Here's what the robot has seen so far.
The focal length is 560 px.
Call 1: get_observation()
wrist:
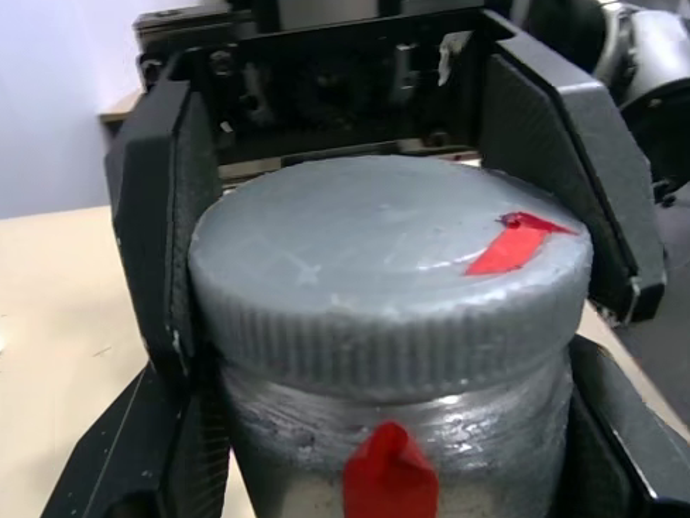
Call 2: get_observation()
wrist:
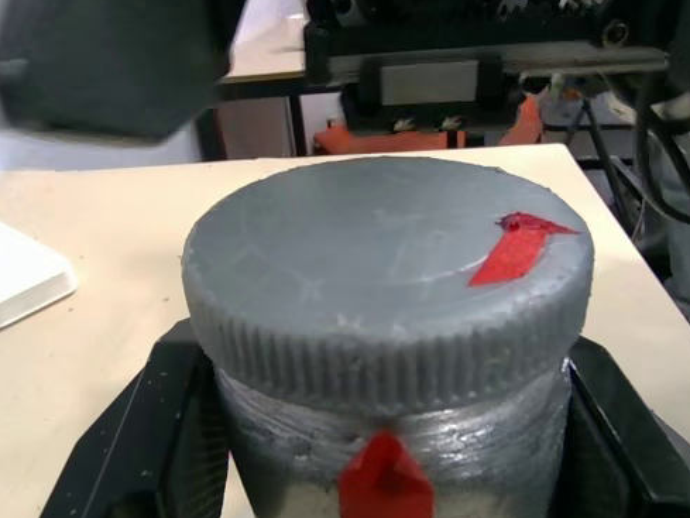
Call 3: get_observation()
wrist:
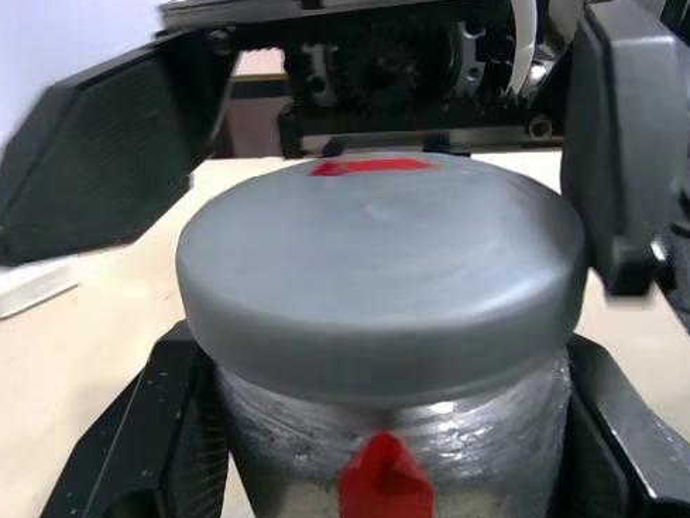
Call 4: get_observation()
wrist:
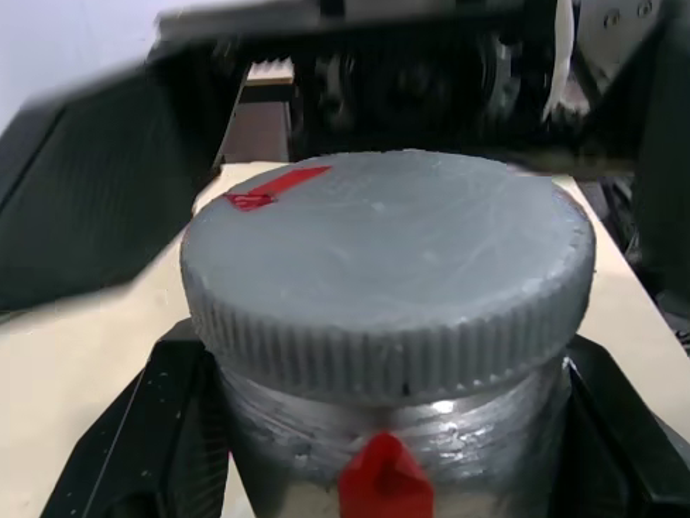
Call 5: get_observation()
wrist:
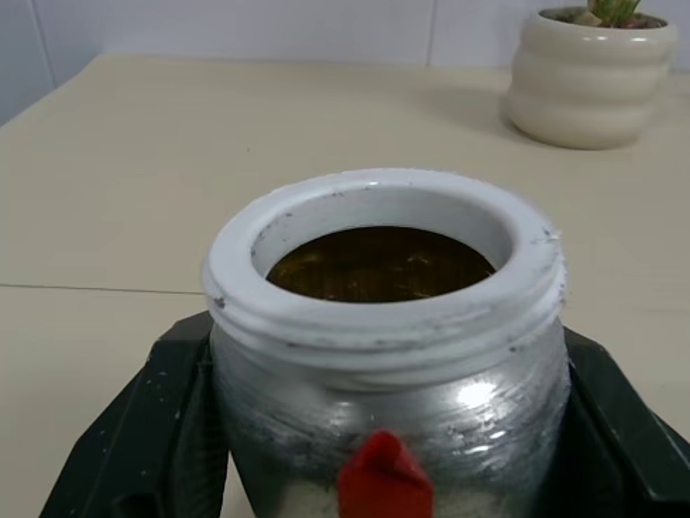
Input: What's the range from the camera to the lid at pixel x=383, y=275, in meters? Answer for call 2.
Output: ~0.060 m
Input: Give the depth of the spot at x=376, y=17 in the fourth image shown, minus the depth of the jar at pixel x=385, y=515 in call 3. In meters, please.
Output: 0.040 m
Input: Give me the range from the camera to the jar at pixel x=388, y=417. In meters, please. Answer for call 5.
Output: ~0.057 m
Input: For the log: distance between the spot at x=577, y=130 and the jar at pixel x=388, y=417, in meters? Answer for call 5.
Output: ~0.380 m
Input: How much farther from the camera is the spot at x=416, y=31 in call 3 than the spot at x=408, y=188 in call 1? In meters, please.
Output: 0.042 m
